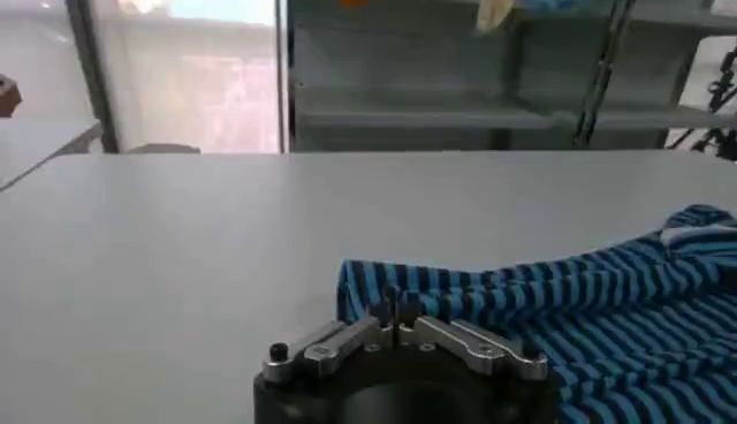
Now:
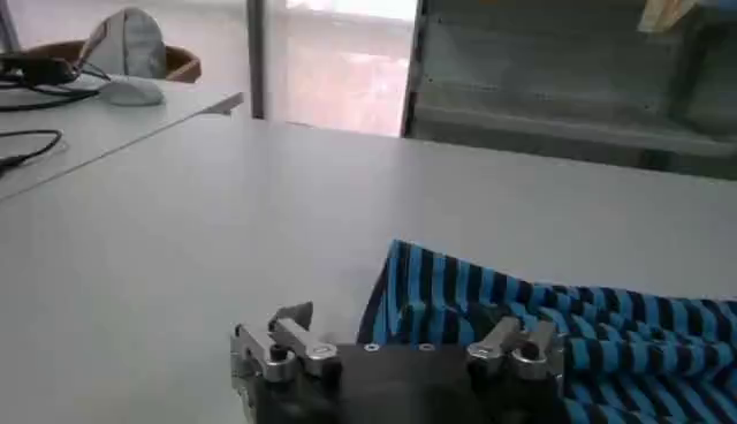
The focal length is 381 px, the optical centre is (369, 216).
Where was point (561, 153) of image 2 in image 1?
[429, 140]
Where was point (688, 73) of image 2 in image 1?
[512, 62]
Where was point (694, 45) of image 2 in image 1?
[513, 39]
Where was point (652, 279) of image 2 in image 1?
[548, 248]
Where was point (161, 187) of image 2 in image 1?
[48, 258]
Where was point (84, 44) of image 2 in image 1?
out of view
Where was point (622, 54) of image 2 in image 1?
[463, 48]
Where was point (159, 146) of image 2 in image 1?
[18, 206]
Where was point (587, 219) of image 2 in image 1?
[486, 206]
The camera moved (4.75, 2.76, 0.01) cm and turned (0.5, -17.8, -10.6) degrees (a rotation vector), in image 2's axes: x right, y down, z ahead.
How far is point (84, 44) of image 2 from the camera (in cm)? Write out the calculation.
Same point in image 1: out of view, so can't triangulate
Estimated depth ≈ 136.0 cm
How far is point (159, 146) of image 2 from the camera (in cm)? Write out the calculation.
Same point in image 1: (18, 206)
Lens distortion: small
With the camera's turn undone = (18, 206) rotated by (-0.5, 17.8, 10.6) degrees = (198, 168)
Parallax in x = 198 - 159 = 39 px
Pixels from centre = 198 - 369 = -171 px
Depth = (focal length * move right - pixels from centre * move ahead) / parallax = (381 * 4.75 - (-171) * 0.01) / 39 = (1809.75 - (-1.71)) / 39 = 1811.46 / 39 = 46.4 cm
